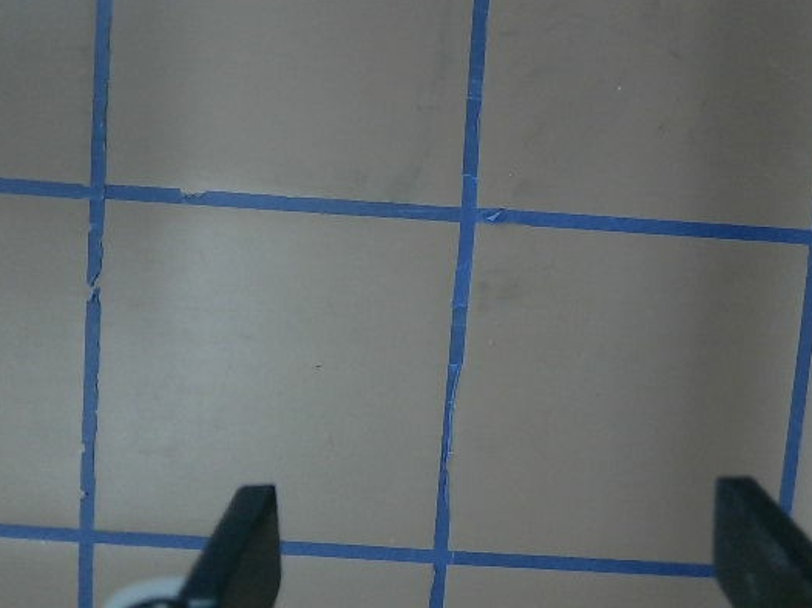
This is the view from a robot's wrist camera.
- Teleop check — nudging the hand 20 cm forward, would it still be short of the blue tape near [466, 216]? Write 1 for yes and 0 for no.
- 1
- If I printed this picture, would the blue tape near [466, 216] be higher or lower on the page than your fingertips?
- higher
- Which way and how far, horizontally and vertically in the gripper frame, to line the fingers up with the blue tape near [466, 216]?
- 0.4 cm right; 4.1 cm up
